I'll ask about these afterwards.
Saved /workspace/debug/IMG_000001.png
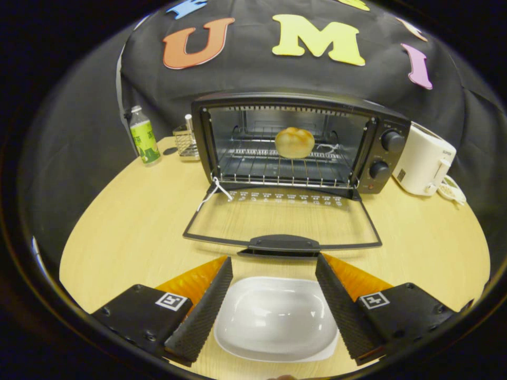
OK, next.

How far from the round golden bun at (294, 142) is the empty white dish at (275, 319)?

Taking depth into account, the empty white dish at (275, 319) and the round golden bun at (294, 142) are 287 mm apart.

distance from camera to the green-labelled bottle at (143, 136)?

The green-labelled bottle at (143, 136) sits 368 mm from the camera.

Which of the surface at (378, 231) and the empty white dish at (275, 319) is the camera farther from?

Of the two, the surface at (378, 231) and the empty white dish at (275, 319), the farther is the surface at (378, 231).

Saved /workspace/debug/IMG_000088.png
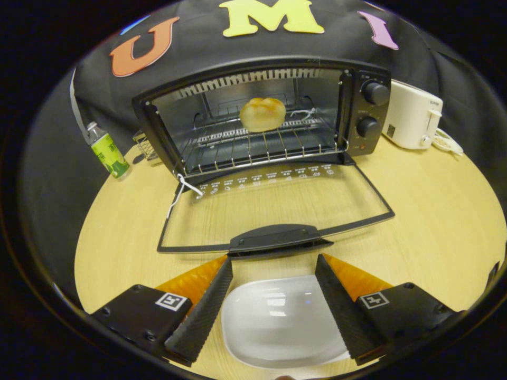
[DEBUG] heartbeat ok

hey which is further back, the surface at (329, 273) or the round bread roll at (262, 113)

Of the surface at (329, 273) and the round bread roll at (262, 113), the more remote from the camera is the round bread roll at (262, 113).

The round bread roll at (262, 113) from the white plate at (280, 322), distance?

Measured in 3D, the distance from the round bread roll at (262, 113) to the white plate at (280, 322) is 280 mm.

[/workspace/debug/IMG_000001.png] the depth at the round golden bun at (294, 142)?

The round golden bun at (294, 142) has a depth from the camera of 266 mm.

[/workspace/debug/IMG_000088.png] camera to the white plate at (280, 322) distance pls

The distance between the camera and the white plate at (280, 322) comes out to 113 mm.

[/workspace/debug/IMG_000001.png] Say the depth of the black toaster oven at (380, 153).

The distance between the camera and the black toaster oven at (380, 153) comes out to 209 mm.

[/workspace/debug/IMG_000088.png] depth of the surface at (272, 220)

The z-distance from the camera to the surface at (272, 220) is 204 mm.

